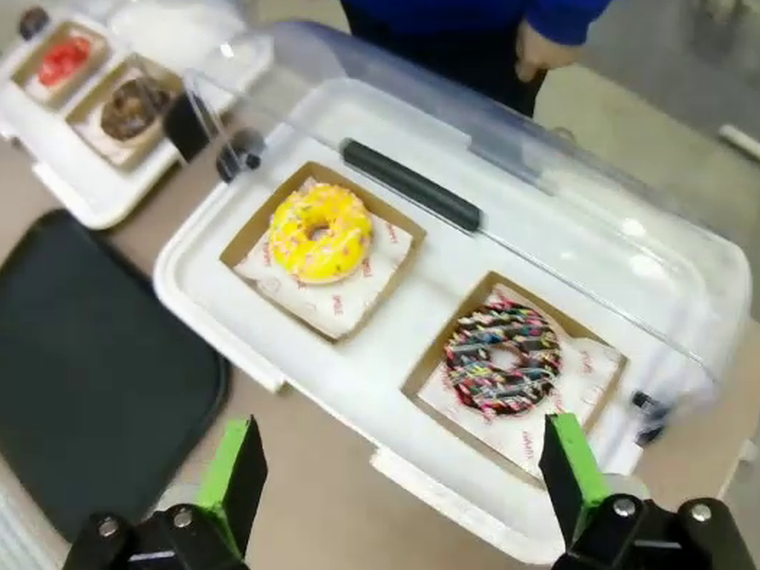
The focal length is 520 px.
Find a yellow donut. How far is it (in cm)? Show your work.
Position in the image: (322, 224)
Endpoints: (286, 268), (356, 198)
Size in pixels = sqrt((356 - 286)^2 + (268 - 198)^2) = 99 px
Real size ≈ 8.7 cm
Distance from the camera = focal length * real size / size in pixels = 520 * 8.7 / 99 = 45.7 cm
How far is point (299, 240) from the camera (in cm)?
44.3
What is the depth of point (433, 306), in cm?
45.6
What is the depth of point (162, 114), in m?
0.468
